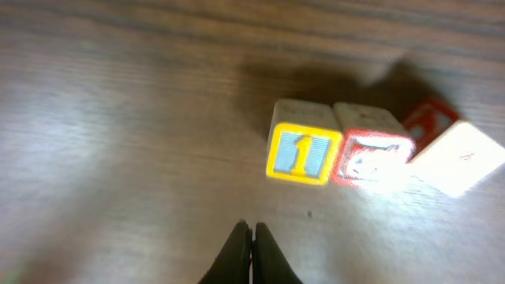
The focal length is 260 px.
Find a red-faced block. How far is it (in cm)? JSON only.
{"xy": [377, 148], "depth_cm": 11.4}
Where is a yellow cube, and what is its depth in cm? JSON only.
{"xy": [305, 133], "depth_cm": 11.4}
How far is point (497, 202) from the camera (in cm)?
15.7
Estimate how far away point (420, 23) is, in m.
0.12
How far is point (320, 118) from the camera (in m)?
0.12
